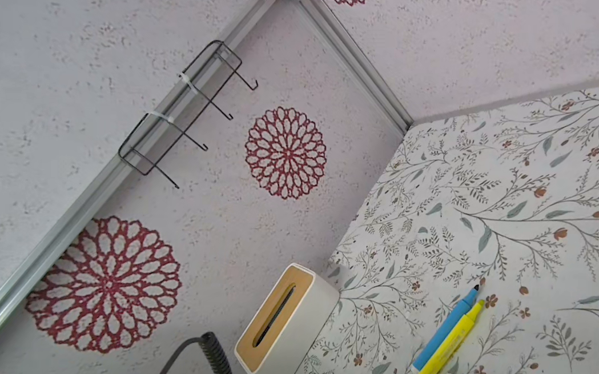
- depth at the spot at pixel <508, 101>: 63.7 cm
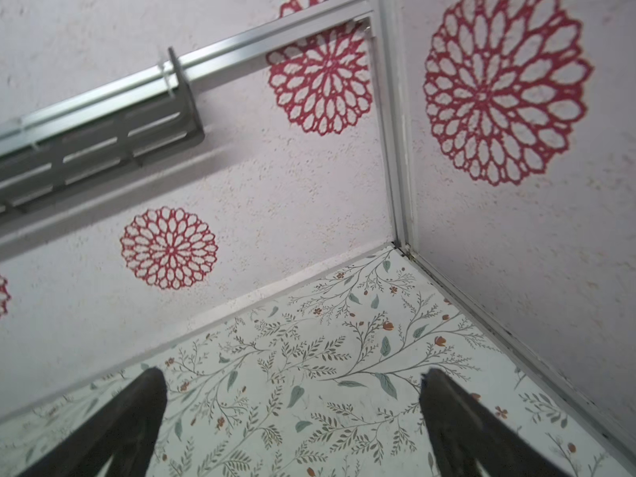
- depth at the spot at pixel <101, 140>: 31.6 cm
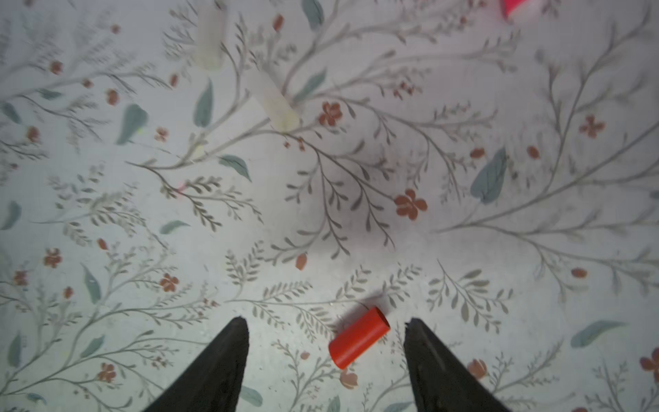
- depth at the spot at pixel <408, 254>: 14.7 cm
